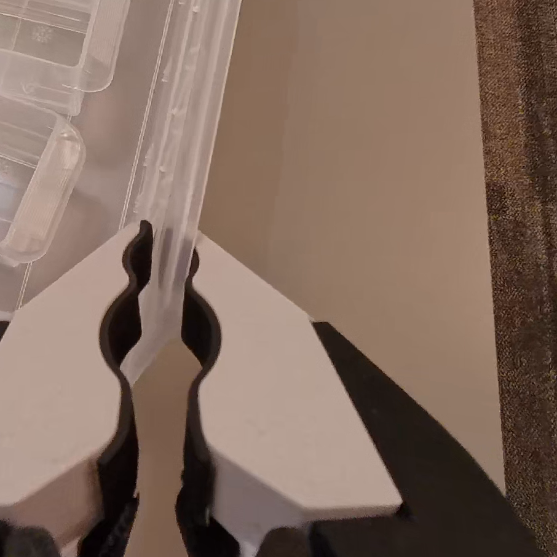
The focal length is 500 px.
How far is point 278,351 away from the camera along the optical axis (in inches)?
3.57

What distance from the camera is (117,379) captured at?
0.077 meters

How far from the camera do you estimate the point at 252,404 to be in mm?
79

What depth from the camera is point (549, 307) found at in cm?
116.5

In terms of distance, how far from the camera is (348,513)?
67mm

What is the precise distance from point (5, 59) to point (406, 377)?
0.742 ft

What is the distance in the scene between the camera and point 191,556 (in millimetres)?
192

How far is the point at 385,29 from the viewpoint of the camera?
289 mm

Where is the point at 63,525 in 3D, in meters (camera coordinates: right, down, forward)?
(-0.030, 0.034, 0.064)

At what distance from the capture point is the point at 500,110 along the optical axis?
1.251 metres

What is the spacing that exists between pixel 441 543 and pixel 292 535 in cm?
1.8

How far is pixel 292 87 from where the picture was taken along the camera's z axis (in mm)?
260

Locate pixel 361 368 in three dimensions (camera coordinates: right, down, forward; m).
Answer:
(0.013, 0.015, 0.091)

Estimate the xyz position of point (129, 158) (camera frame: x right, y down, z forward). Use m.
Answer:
(-0.069, -0.055, 0.216)
